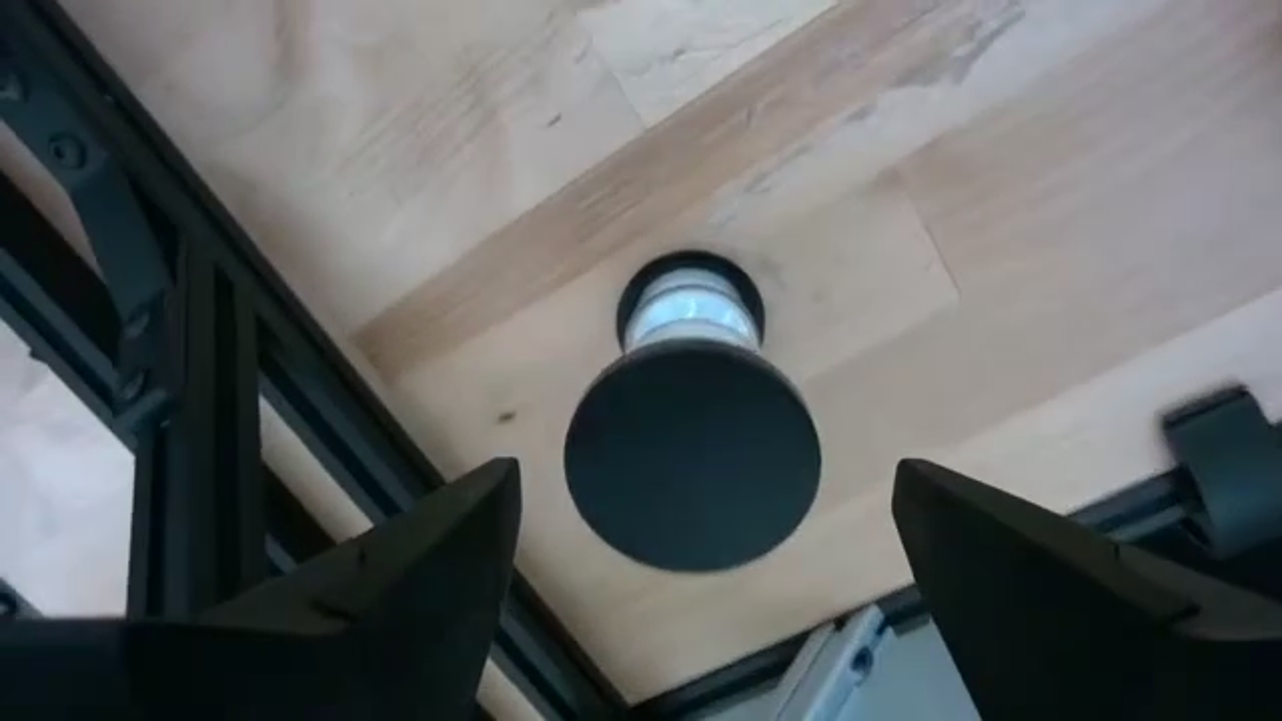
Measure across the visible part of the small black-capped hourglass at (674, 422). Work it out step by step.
Real size: about 4.3 cm
Opposite edges: (565, 468), (785, 376)
Size in the image = sqrt((785 - 565)^2 + (468 - 376)^2) = 238 px
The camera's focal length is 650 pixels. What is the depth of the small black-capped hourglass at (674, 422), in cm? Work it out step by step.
Distance from the camera = focal length * real size / size in the image = 650 * 4.3 / 238 = 11.7 cm
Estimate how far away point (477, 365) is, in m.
0.22
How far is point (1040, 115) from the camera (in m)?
0.18
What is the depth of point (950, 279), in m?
0.20
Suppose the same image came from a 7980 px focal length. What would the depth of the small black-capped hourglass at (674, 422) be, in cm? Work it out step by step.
Distance from the camera = focal length * real size / size in the image = 7980 * 4.3 / 238 = 144.2 cm
